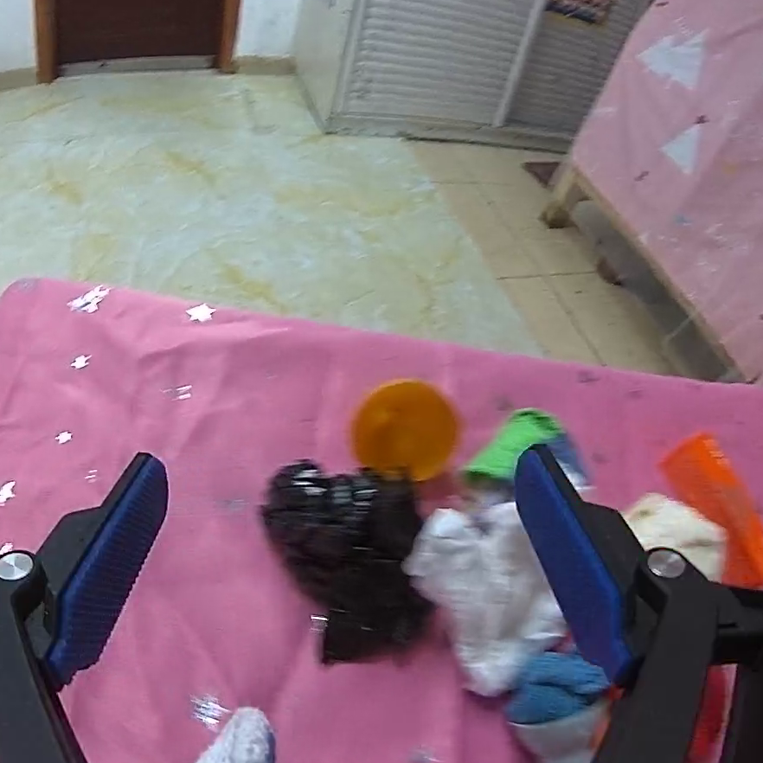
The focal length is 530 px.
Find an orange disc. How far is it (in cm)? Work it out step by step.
Position in the image: (403, 424)
Edge pixels: (355, 416), (456, 440)
Size in the image = √((456 − 355)² + (440 − 416)²) = 104 px
Real size ≈ 4.0 cm
Depth = focal length × real size ÷ size in the image = 530 × 4.0 ÷ 104 = 20.4 cm
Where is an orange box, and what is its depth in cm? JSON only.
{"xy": [702, 474], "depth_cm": 20.9}
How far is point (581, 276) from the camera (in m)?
1.61
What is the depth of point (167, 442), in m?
0.20
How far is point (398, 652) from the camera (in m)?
0.16
